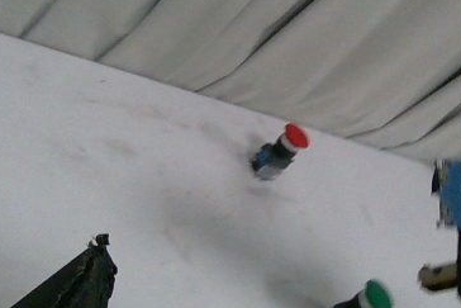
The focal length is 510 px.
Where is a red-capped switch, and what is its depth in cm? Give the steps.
Position in the image: (280, 148)
Opposite edges: (255, 175), (302, 129)
Span in pixels = √((302 - 255)² + (175 - 129)²) = 66 px
True span ≈ 8.3 cm
Depth = focal length · true span / span in pixels = 510 · 8.3 / 66 = 64.1 cm
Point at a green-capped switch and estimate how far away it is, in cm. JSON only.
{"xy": [361, 307], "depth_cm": 52.0}
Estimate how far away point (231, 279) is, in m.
0.500
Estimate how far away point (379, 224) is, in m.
0.778
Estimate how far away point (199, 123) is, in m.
0.634
